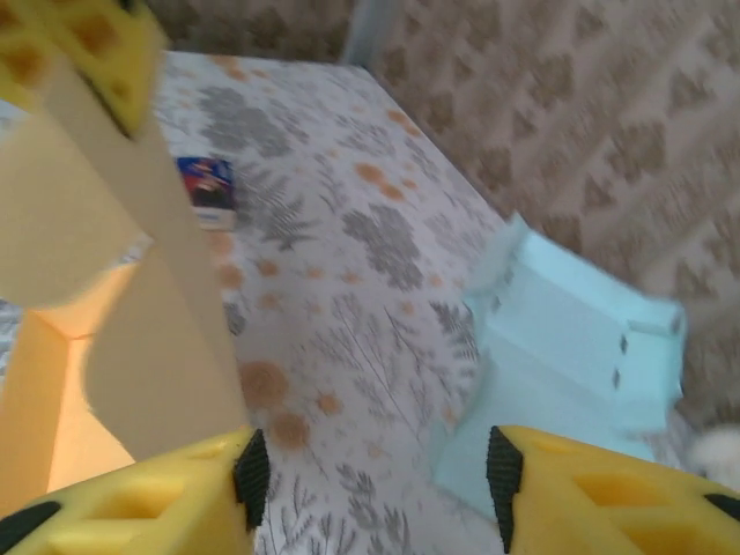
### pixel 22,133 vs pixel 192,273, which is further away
Pixel 192,273.

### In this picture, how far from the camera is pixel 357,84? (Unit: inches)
28.8 inches.

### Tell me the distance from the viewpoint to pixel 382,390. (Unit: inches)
14.5 inches.

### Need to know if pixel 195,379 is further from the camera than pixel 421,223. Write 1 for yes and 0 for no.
0

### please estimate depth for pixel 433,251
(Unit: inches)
20.2 inches.

